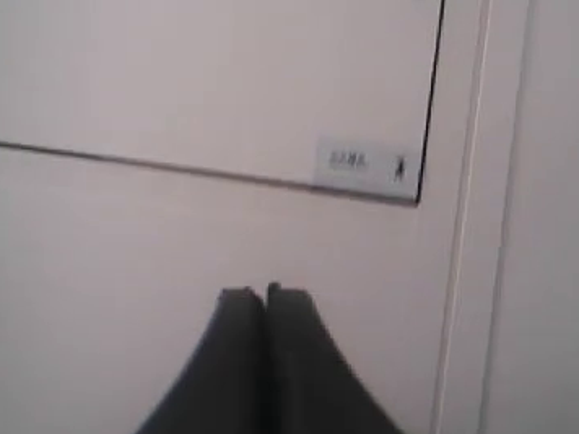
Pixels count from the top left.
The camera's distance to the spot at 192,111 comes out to 111.9 centimetres.
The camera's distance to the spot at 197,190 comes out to 112.2 centimetres.
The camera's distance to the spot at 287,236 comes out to 113.0 centimetres.
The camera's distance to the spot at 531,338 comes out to 115.1 centimetres.
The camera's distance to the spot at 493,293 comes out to 115.2 centimetres.
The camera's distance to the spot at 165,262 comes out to 111.8 centimetres.
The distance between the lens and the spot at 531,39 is 115.8 centimetres.
